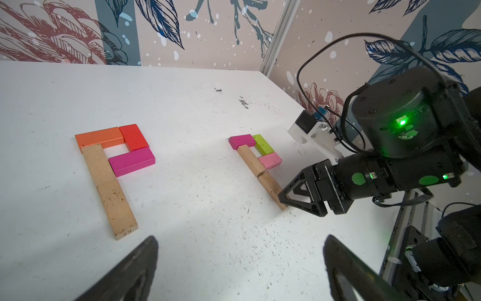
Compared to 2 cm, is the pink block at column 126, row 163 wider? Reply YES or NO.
YES
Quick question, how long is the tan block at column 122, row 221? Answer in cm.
~7.6 cm
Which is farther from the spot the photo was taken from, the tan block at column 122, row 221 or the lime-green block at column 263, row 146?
The lime-green block
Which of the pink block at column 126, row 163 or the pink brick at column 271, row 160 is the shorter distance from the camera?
The pink block
